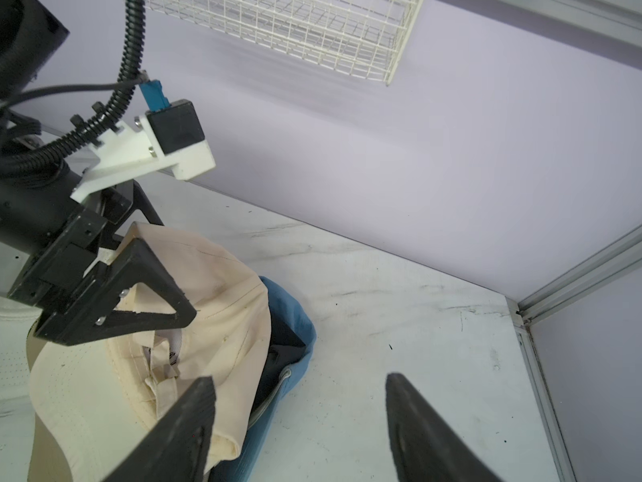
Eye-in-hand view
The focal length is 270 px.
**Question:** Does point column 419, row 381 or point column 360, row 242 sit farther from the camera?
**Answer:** point column 360, row 242

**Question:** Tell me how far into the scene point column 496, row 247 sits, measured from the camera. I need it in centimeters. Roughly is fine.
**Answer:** 51 cm

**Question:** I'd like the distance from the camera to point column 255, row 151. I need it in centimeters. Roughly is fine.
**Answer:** 47 cm

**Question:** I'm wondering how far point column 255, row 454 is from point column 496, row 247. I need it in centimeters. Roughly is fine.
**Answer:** 49 cm

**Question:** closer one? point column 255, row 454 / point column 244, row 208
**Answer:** point column 255, row 454

